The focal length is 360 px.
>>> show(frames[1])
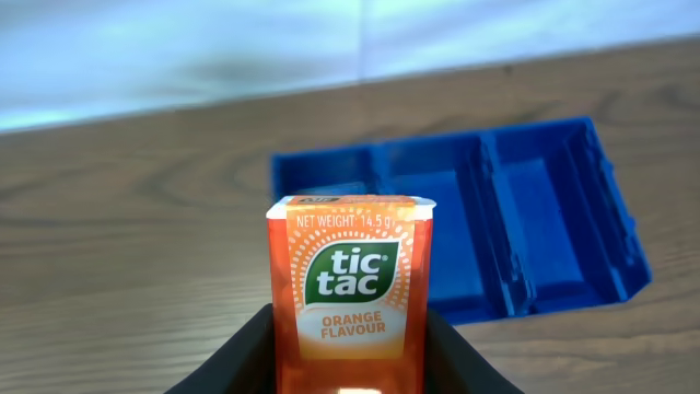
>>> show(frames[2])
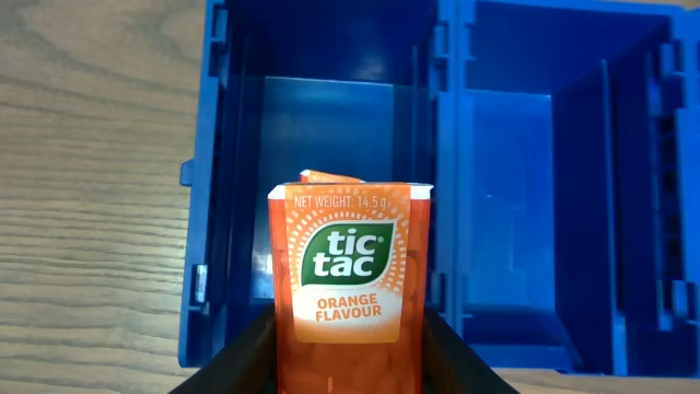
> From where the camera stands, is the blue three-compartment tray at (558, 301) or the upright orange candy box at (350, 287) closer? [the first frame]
The upright orange candy box, by the look of it.
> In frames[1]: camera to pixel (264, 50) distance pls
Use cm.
Its depth is about 34.0 cm.
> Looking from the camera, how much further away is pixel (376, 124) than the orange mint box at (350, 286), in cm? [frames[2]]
About 13.6 cm.
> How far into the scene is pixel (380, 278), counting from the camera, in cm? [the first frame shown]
Looks like 7.7 cm.
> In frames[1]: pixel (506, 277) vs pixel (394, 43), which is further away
The more distant is pixel (394, 43).
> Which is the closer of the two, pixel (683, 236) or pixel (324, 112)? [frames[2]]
pixel (683, 236)
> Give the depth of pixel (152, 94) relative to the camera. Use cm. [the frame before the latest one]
38.2 cm, roughly.
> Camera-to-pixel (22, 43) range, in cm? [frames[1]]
About 29.9 cm from the camera.
